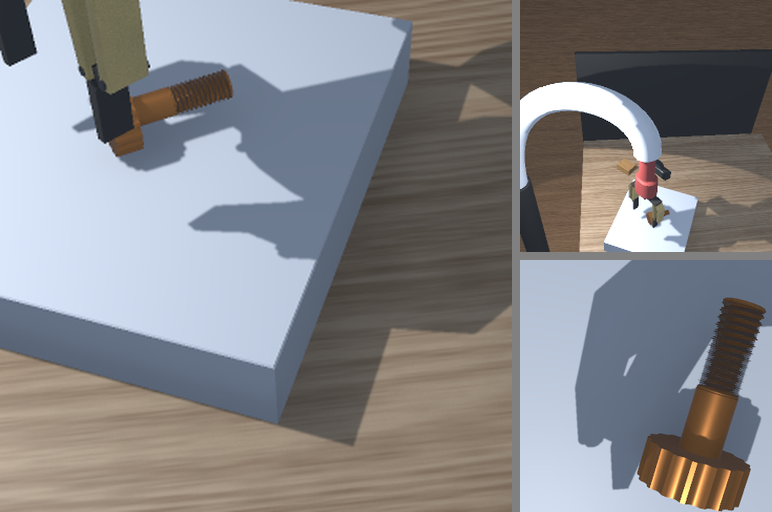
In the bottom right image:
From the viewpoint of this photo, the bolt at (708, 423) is one hundred forty-one millimetres away.
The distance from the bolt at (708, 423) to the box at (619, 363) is forty-five millimetres.
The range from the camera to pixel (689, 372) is one hundred sixty-seven millimetres.
